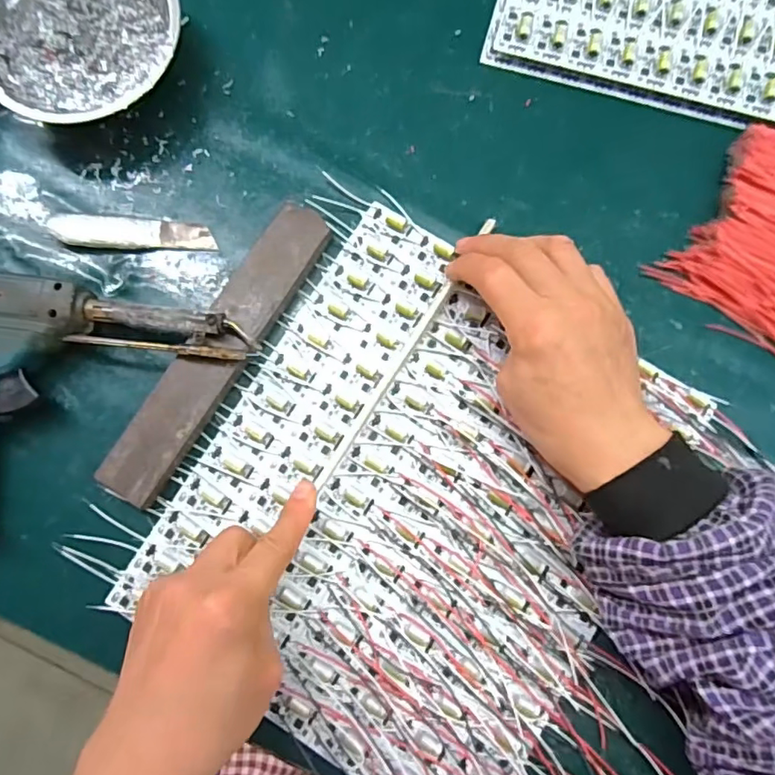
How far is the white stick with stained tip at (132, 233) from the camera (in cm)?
34.3
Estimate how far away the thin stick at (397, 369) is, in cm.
33.2
